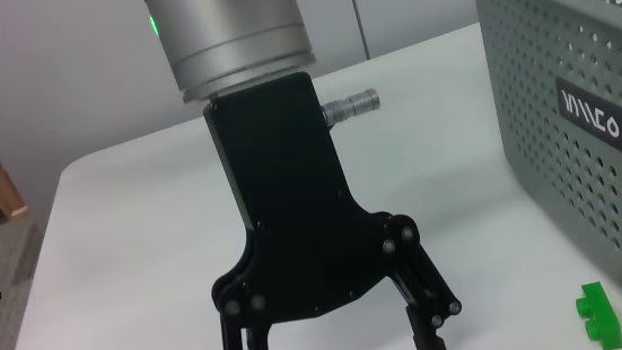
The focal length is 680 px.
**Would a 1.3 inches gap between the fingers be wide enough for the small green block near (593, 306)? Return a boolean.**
True

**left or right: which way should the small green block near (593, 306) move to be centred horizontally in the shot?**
Left.

